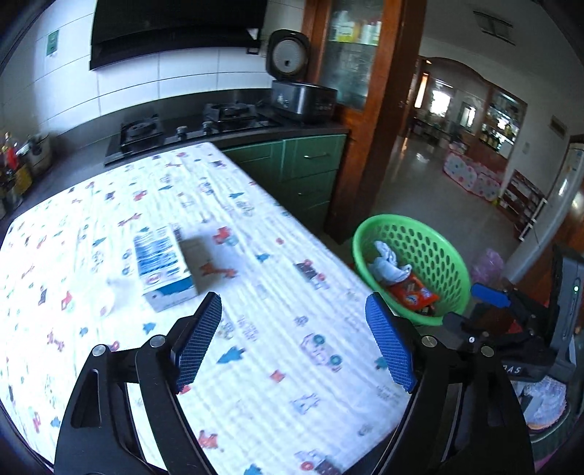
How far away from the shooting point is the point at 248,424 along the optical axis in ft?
0.513

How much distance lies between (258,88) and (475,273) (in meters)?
2.089

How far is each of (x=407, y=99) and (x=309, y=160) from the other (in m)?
0.704

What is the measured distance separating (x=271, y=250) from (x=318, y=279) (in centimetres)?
8.2

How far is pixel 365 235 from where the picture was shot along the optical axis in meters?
0.441

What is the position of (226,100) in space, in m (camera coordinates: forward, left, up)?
(1.072, 0.381, 0.765)

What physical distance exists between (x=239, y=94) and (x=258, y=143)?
555 millimetres

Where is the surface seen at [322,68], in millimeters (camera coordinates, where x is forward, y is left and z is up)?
(1082, -174, 1004)

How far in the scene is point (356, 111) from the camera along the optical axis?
1021 mm

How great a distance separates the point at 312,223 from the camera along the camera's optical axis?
1.401m

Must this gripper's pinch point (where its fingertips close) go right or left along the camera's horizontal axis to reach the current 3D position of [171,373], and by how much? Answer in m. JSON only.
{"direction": "left", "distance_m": 0.043}

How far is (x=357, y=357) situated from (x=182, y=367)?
21.4 centimetres

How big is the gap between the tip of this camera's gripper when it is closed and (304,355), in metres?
0.132

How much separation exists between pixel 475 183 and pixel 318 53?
3.298 meters

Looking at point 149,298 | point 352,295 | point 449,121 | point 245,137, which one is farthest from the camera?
point 449,121

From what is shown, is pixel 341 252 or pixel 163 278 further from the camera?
pixel 341 252

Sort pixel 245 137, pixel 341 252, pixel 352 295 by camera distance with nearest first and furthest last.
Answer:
pixel 352 295, pixel 245 137, pixel 341 252

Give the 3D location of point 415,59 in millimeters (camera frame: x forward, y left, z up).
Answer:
(809, -660, 956)

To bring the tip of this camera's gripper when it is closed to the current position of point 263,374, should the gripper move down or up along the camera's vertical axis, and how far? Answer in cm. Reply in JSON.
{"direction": "down", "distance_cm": 10.8}

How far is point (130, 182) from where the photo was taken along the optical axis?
0.433m

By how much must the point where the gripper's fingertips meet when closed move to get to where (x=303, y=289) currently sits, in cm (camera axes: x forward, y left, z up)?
(15.9, -1.3, -3.5)

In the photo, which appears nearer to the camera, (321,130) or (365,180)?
(321,130)

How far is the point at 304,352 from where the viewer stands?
0.734 feet

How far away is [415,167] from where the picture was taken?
3.084m

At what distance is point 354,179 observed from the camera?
121.4 centimetres

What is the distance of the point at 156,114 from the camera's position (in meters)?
0.788

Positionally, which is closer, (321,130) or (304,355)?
(304,355)
